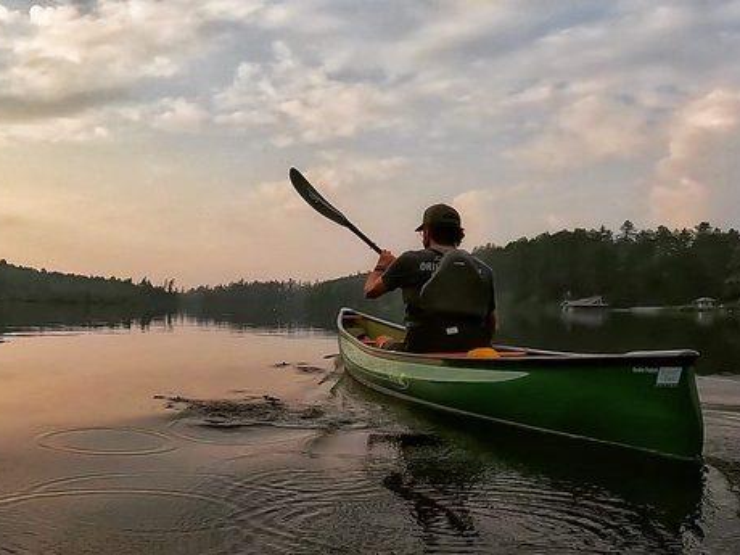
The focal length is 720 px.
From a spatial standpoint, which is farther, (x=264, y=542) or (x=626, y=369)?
(x=626, y=369)

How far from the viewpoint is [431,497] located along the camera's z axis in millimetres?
5325

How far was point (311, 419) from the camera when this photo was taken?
8.89 meters

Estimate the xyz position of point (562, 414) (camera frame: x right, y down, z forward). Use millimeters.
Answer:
(1958, 1393, 7345)

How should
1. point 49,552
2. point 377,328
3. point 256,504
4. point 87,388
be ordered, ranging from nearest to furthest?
point 49,552 < point 256,504 < point 87,388 < point 377,328

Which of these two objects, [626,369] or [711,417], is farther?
[711,417]

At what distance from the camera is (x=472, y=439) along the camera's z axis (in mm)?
7724

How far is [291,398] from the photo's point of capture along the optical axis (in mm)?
10890

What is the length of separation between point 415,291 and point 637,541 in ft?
18.4

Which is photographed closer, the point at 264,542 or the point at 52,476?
the point at 264,542

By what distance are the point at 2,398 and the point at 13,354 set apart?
26.3ft

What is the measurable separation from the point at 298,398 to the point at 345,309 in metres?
7.55

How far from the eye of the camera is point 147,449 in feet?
23.1

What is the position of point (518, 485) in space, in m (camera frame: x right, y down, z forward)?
(1.19, 1.65, 5.75)

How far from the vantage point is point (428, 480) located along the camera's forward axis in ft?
19.4

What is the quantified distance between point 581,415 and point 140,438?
454 cm

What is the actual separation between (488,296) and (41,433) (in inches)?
217

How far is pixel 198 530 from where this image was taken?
4555 mm

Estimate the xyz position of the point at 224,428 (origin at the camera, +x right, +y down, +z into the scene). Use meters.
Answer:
(-1.64, 1.71, 8.20)

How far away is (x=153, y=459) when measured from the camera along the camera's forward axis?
6614 millimetres

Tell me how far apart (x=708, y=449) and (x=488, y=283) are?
11.2ft

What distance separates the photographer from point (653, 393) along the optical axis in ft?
21.4

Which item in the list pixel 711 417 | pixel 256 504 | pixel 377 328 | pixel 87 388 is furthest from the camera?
pixel 377 328
